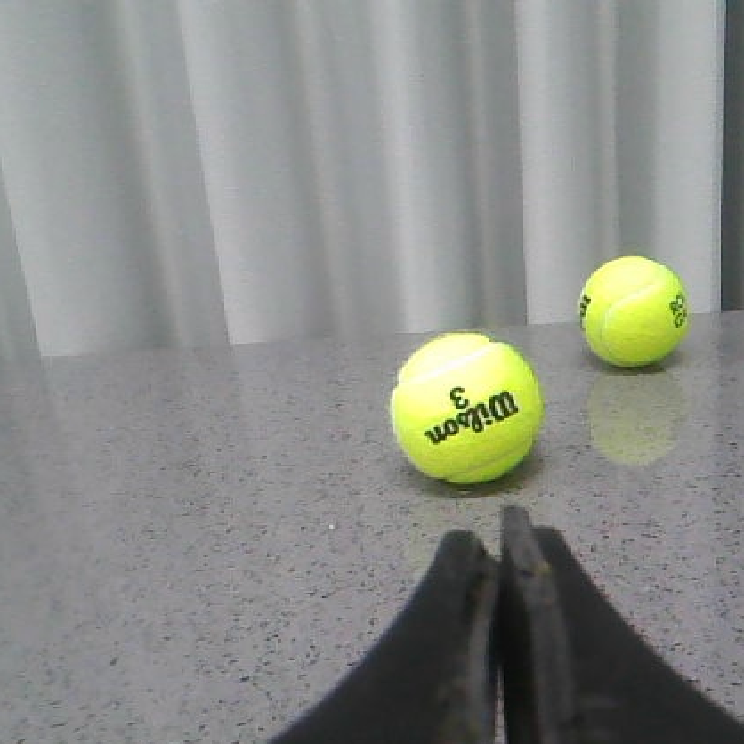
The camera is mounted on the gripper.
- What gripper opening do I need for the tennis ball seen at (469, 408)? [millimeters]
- 65 mm
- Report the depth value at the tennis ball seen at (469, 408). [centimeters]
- 36.4 cm
